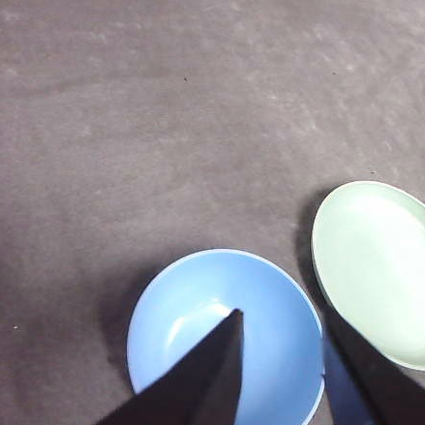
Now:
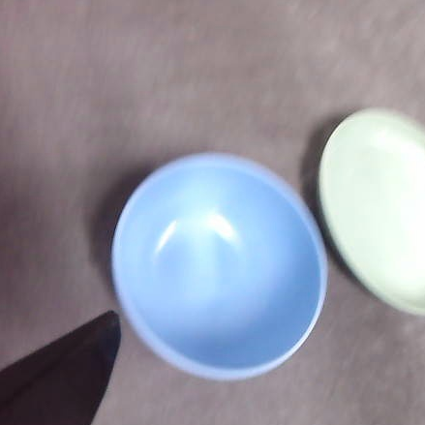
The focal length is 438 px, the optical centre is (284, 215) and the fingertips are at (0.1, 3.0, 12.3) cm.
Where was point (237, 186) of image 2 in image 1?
[237, 272]
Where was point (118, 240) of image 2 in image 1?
[132, 342]
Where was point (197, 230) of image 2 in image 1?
[203, 321]
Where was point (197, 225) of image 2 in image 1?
[201, 315]
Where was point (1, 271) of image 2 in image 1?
[31, 386]
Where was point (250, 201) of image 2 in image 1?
[249, 284]
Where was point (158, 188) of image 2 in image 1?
[163, 286]
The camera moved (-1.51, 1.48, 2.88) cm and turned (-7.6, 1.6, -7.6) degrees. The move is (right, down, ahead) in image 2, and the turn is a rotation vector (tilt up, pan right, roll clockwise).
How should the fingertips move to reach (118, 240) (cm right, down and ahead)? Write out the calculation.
Match in image 1: (132, 342)
Lens distortion: small
Corrected for the turn = (132, 342) rotated by (7.6, -1.6, 7.6) degrees = (111, 261)
Disparity in y = 261 − 240 = 21 px
Pixels from centre = 261 − 215 = 46 px
Depth = (focal length × move down − pixels from centre × move ahead) / disparity = (438 × 1.48 − 46 × 2.88) / 21 = (648.24 − 132.48) / 21 = 515.76 / 21 = 24.6 cm
Right of the camera = (x − centre x) × depth / focal length = (118 − 284) × 24.6 / 438 = -9.3 cm
Down from the camera = (y − centre y) × depth / focal length = (240 − 215) × 24.6 / 438 = 1.4 cm
From the fingertips = (right, down, depth) − fingertips = (-9.3, 1.4, 24.6) − (0.1, 3.0, 12.3) = (-9.4, -1.6, 12.3) cm
Between the fingers? no
